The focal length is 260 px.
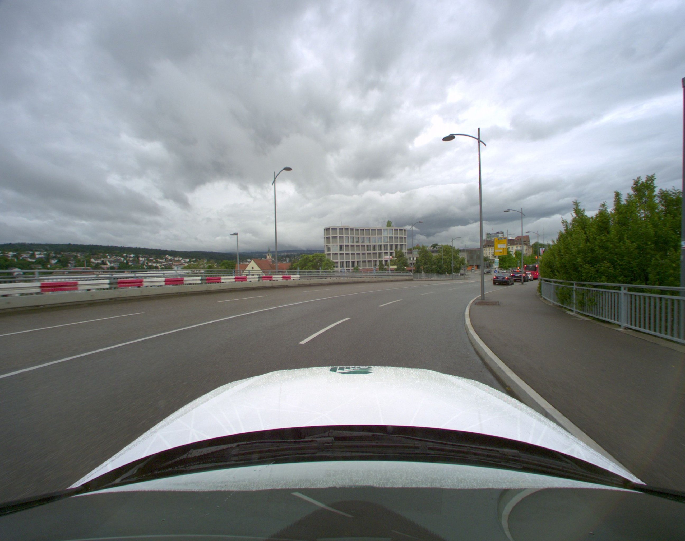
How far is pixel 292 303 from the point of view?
11.2 metres

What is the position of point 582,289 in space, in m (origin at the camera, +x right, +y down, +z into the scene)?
(6.59, 0.57, 7.17)

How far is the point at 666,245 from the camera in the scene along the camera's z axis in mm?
5994

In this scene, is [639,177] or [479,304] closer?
[639,177]

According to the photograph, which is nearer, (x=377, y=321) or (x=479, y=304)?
(x=377, y=321)

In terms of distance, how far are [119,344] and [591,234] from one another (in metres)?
11.9

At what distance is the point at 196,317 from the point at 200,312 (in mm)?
1095

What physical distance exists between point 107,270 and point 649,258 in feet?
57.5

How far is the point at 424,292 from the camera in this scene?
1750 cm

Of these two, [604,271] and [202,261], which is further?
[202,261]

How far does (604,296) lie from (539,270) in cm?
766

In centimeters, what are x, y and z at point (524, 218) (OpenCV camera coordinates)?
(1998, -563, 2894)

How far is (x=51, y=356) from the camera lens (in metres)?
4.32

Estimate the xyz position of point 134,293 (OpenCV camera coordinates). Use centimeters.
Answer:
(-913, 102, 1102)

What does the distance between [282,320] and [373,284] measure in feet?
56.3

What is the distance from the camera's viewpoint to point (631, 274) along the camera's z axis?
7.13m

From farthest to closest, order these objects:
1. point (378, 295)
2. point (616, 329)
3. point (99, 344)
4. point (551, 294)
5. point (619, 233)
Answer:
point (378, 295) → point (551, 294) → point (619, 233) → point (616, 329) → point (99, 344)

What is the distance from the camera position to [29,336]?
5.46 m

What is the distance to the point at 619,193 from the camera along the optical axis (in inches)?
281

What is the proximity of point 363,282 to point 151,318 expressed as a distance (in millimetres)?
21795

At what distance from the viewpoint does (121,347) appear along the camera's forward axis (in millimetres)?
4804

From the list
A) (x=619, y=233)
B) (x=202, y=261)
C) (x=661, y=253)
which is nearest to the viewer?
(x=661, y=253)

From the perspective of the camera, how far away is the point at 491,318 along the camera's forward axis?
7.53 meters
